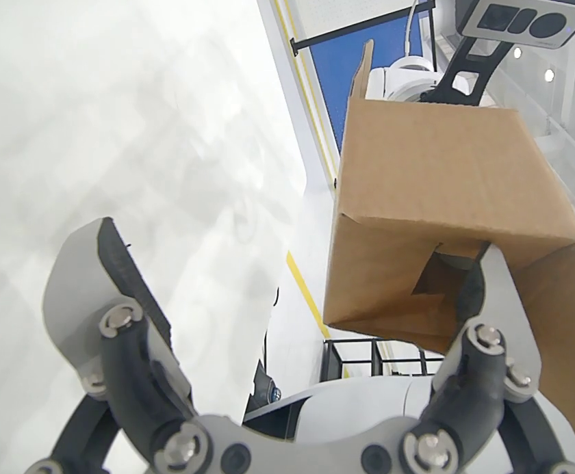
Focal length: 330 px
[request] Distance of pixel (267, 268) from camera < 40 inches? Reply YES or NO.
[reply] YES
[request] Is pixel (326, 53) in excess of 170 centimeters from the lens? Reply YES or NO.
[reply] YES
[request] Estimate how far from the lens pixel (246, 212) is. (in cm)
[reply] Approximately 43.7 centimeters.
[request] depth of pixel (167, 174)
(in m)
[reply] Roughly 0.295 meters.
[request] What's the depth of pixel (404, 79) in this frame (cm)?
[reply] Depth: 29.5 centimeters.
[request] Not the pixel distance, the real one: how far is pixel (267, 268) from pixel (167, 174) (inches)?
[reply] approx 9.1 inches
